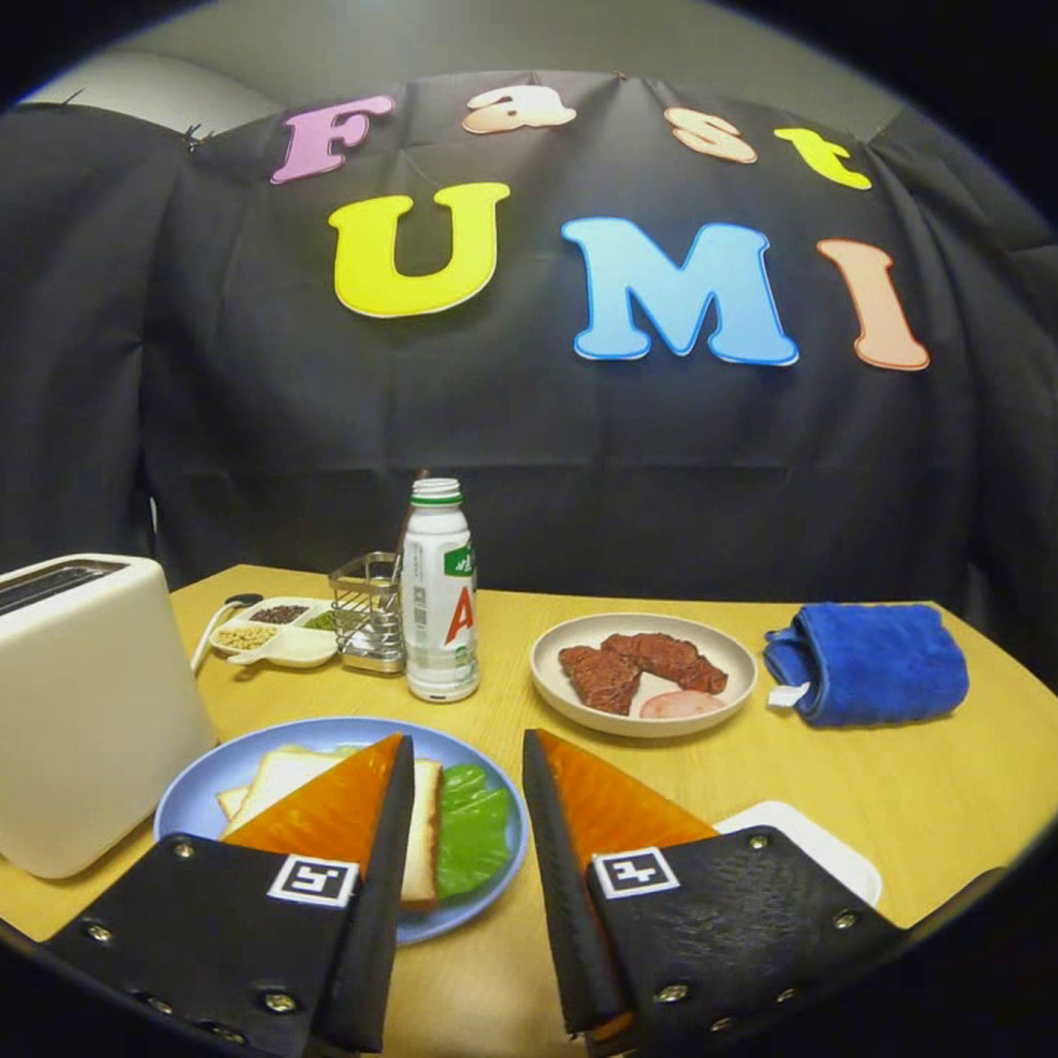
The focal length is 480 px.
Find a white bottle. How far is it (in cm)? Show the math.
Position in the image: (440, 595)
Endpoints: (402, 591), (475, 588)
Size in pixels = sqrt((475 - 402)^2 + (591 - 588)^2) = 73 px
Real size ≈ 5.9 cm
Distance = focal length * real size / size in pixels = 480 * 5.9 / 73 = 38.8 cm
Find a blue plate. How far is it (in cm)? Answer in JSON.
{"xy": [182, 801], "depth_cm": 20.6}
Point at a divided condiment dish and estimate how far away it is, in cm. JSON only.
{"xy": [271, 629], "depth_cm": 50.4}
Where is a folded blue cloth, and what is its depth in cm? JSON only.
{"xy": [873, 661], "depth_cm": 28.4}
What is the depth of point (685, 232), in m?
0.531
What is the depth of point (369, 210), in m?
0.615
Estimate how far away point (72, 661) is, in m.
0.173
